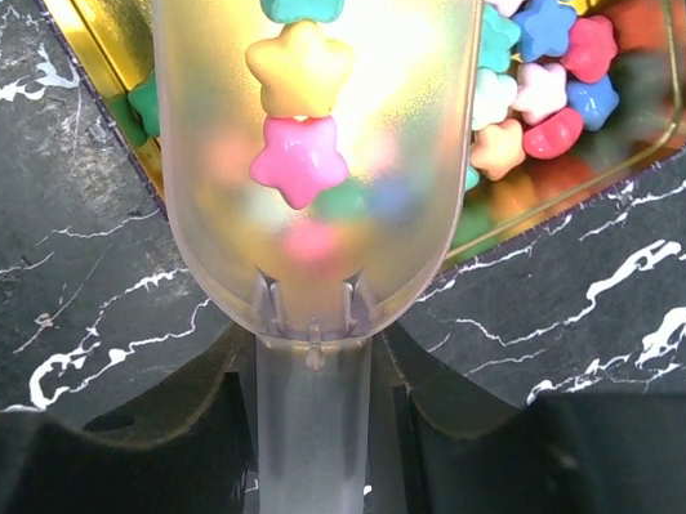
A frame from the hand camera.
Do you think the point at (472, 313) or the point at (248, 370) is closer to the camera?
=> The point at (248, 370)
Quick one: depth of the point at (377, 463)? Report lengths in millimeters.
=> Roughly 102 millimeters
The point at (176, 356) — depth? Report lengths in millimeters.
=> Roughly 239 millimeters
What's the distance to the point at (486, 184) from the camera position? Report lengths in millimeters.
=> Roughly 223 millimeters
